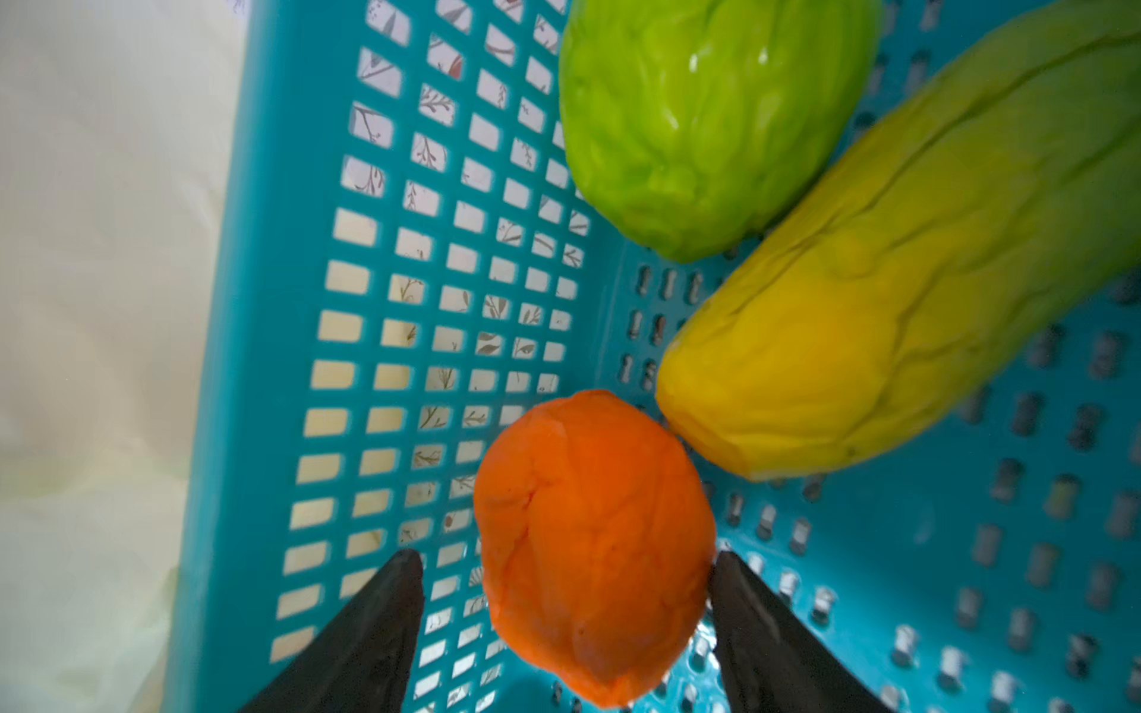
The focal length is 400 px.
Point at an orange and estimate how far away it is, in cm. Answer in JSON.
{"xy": [592, 508], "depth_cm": 8.7}
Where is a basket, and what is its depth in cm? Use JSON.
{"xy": [429, 293], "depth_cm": 10.5}
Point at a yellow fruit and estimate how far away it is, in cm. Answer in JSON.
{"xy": [968, 224], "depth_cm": 6.5}
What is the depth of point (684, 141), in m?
0.075
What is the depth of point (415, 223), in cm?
9.8
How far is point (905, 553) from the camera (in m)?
0.103
